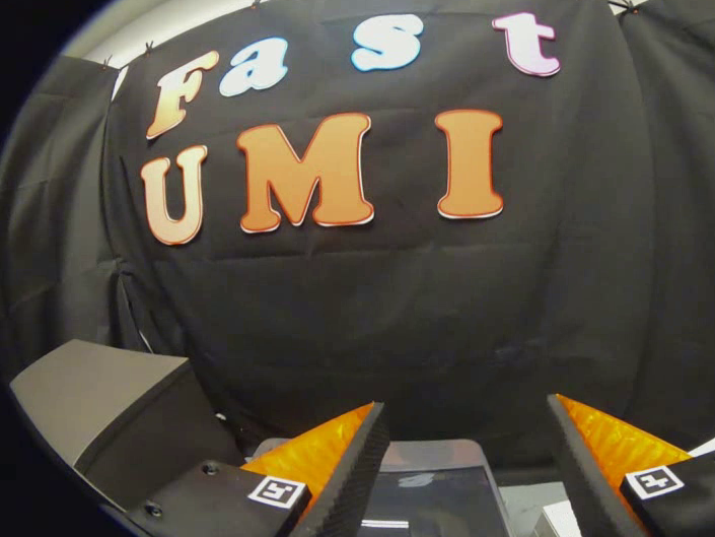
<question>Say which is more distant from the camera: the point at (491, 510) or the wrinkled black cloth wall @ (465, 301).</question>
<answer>The wrinkled black cloth wall @ (465, 301)</answer>
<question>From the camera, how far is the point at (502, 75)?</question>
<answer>71.4 centimeters</answer>
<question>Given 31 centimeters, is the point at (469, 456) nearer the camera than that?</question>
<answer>No</answer>
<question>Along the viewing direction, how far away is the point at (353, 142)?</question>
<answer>82.5 centimeters</answer>
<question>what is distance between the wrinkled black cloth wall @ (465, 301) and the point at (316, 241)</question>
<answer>45.7 centimeters</answer>
